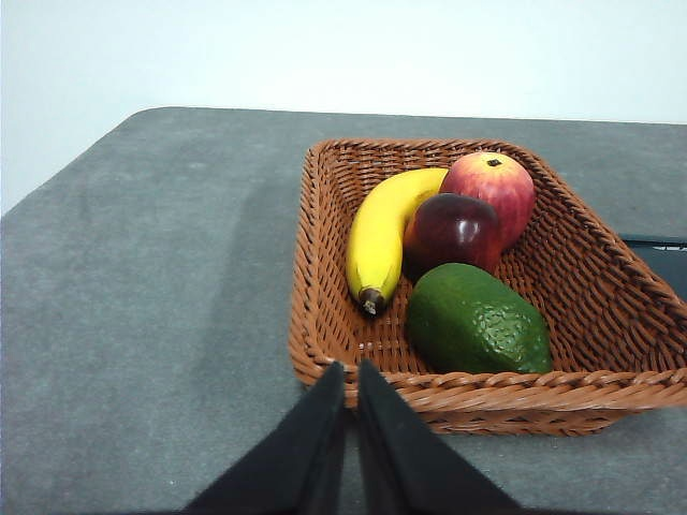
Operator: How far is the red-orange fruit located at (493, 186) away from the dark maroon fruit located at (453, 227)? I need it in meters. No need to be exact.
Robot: Around 0.06 meters
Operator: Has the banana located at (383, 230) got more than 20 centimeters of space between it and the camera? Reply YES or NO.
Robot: YES
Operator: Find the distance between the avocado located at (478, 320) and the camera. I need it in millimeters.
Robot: Around 238 millimeters
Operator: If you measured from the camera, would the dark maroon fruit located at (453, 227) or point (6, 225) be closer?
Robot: The dark maroon fruit located at (453, 227)
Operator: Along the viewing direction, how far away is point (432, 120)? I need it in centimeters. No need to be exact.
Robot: Around 68 centimeters
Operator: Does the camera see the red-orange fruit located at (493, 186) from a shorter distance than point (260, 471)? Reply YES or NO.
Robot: NO
